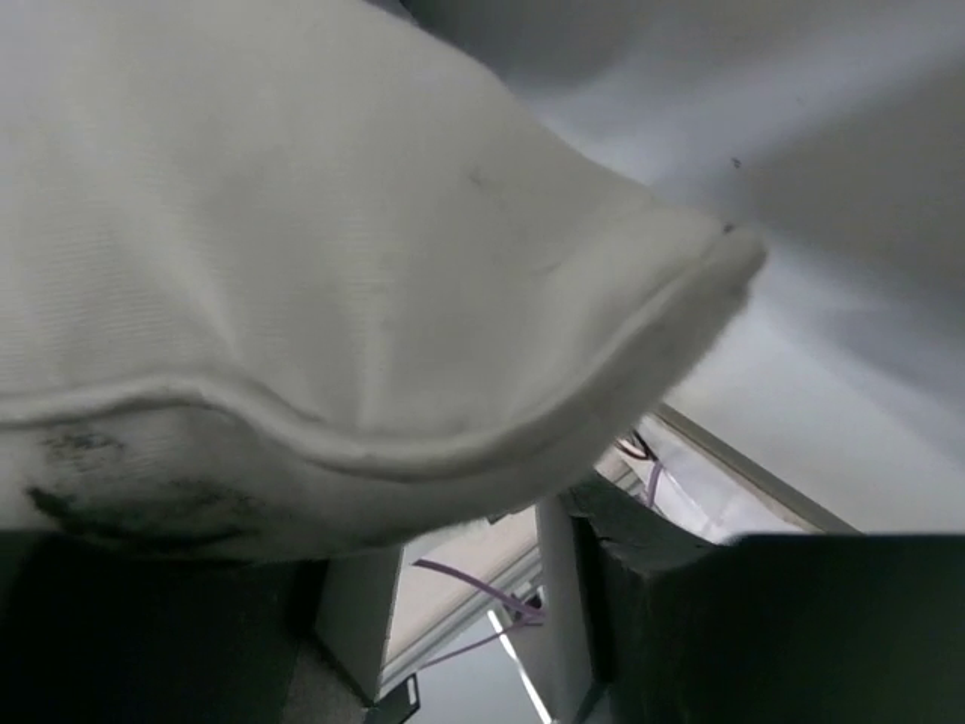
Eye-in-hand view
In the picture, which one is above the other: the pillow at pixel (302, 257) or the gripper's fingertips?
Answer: The pillow at pixel (302, 257)
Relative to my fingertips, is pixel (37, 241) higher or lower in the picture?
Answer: Higher
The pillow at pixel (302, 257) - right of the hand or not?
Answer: No
